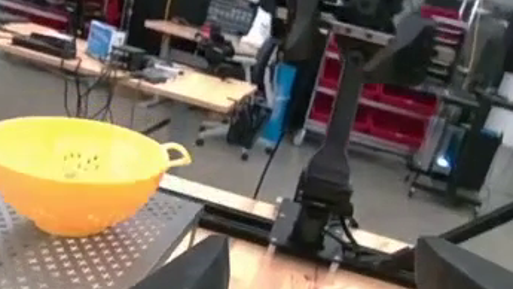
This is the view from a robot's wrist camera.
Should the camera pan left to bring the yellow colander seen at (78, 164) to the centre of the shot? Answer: yes
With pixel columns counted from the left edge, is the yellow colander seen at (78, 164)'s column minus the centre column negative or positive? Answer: negative
